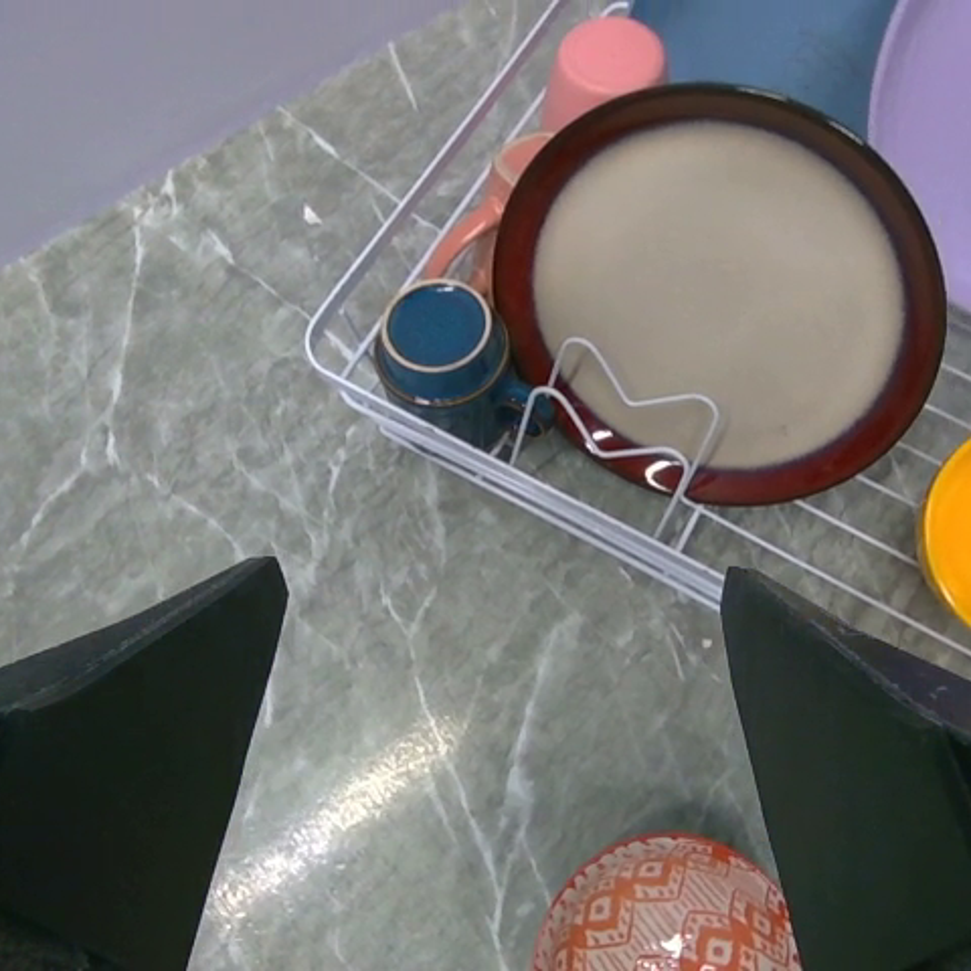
Compared with the dish rack seen at (842, 545), is the patterned pink bowl seen at (670, 901) further right or left in the photo?
left
To drag the dish rack seen at (842, 545) across to the dark-red-rimmed plate seen at (707, 231), does it go up or down in the image?
up
If we moved the dark-red-rimmed plate seen at (707, 231) instead of the camera, which way sideways would it need to go to be horizontally centred in the photo?
left
In the wrist camera image, which vertical direction is the dark-red-rimmed plate seen at (707, 231) from the patterned pink bowl seen at (670, 901)? Reply with down or up.
up
Compared with 15 cm, is the dark-red-rimmed plate seen at (707, 231) wider?
yes
